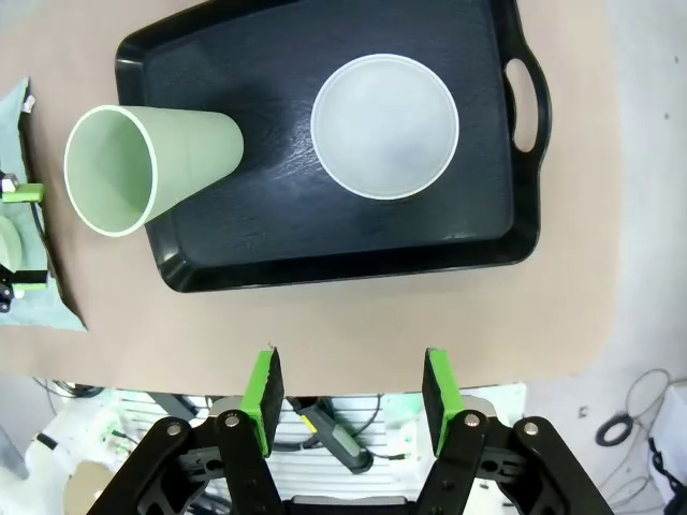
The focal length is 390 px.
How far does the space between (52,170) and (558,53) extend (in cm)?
60.1

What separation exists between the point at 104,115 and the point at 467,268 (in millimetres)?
320

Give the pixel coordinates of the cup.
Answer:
(149, 167)

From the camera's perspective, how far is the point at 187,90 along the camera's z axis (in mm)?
342

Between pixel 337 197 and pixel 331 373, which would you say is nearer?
pixel 337 197

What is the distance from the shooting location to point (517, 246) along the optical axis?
34.3 cm

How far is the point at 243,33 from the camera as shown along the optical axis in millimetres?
316

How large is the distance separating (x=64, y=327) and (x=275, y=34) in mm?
520

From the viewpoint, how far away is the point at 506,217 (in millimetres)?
350

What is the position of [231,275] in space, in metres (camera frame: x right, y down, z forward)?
(-0.124, 0.010, 0.399)

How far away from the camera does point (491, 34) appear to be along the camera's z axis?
290 millimetres

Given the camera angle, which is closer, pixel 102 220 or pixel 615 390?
pixel 102 220

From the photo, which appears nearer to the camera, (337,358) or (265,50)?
(265,50)

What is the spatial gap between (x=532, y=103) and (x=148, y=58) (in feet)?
1.265

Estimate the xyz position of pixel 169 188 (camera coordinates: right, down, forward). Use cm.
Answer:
(-11.4, -4.9, 22.6)

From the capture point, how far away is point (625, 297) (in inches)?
50.17

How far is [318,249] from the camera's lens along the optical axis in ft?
1.268

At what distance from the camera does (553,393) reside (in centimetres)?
147.2
